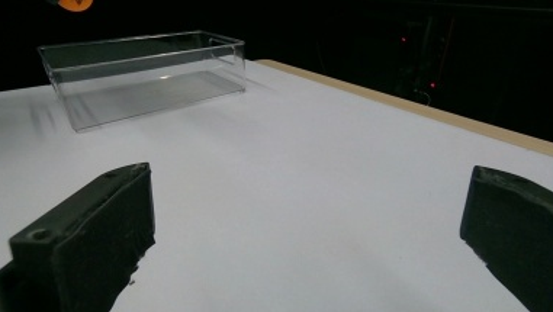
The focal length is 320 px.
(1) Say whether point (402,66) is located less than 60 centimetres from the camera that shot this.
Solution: No.
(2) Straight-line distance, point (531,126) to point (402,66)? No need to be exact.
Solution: About 61 centimetres.
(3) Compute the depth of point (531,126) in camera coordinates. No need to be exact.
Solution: About 137 centimetres.
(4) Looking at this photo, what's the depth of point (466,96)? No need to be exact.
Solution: About 133 centimetres.
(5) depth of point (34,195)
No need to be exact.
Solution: About 28 centimetres.
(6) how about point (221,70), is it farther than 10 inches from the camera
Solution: Yes.
